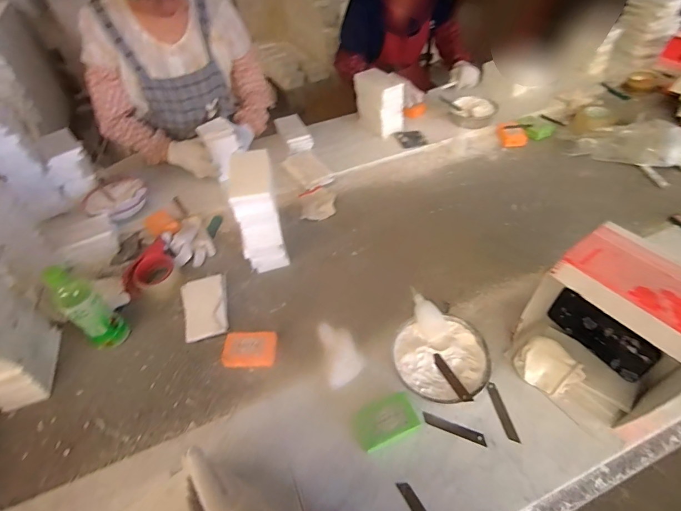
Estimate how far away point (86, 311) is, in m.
0.65
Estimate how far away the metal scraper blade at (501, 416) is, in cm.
60.1
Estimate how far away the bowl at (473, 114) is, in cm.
118.0
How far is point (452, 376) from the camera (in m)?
0.59
